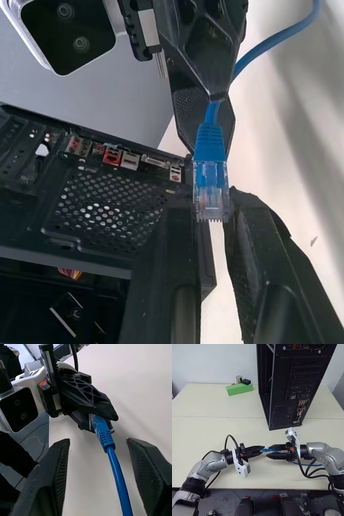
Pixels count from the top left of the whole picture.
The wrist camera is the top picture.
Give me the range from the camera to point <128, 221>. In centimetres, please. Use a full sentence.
From where the picture was taken, point <128, 221> is about 28.0 centimetres away.

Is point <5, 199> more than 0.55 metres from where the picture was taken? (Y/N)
N

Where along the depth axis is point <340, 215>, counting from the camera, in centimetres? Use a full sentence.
In camera coordinates, point <340, 215> has a depth of 14.5 centimetres.

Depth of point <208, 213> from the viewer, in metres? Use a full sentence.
The distance between the lens and point <208, 213> is 0.083 metres.

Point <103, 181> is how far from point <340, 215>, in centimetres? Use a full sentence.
distance from point <340, 215> to point <103, 181> is roughly 23.2 centimetres

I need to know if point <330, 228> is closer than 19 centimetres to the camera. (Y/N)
Y

